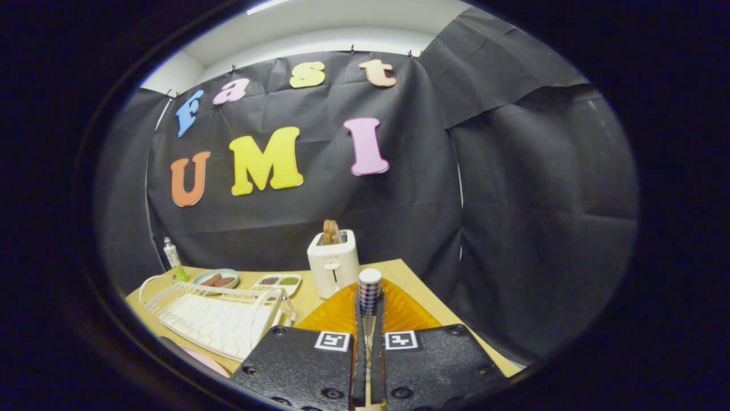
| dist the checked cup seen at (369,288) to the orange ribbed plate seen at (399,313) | 0.024 m |
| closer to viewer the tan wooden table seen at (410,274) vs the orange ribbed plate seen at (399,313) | the orange ribbed plate |
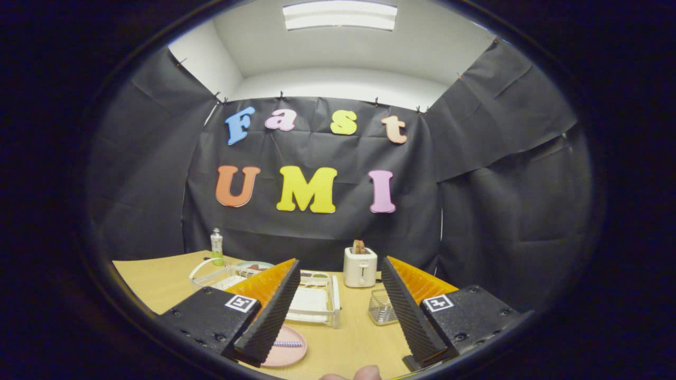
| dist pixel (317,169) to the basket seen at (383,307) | 0.903 m |
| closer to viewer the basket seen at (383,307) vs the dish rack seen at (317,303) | the basket |
